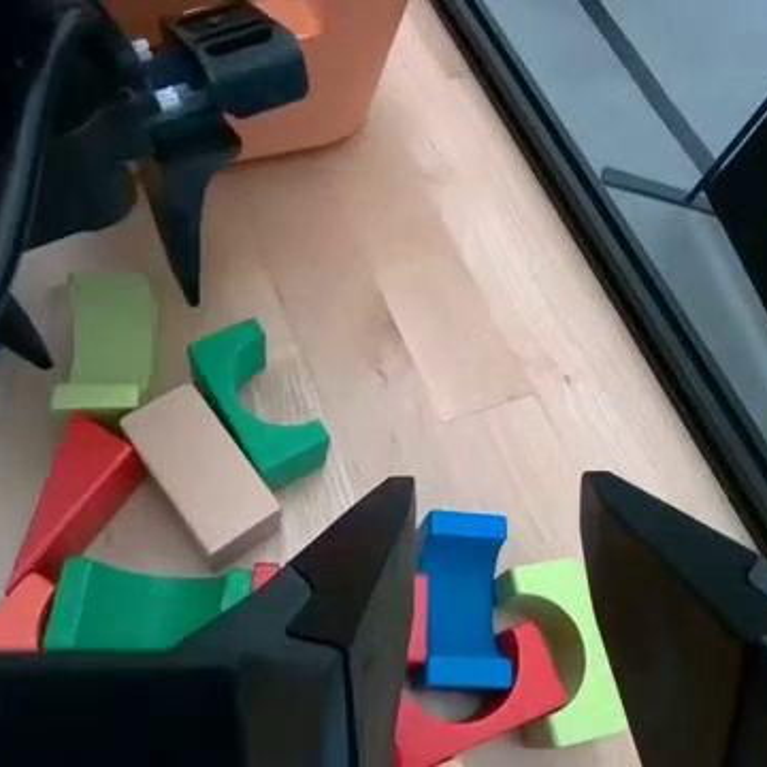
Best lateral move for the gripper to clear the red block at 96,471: right.
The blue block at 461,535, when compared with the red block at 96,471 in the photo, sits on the right.
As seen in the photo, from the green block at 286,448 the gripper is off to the right.
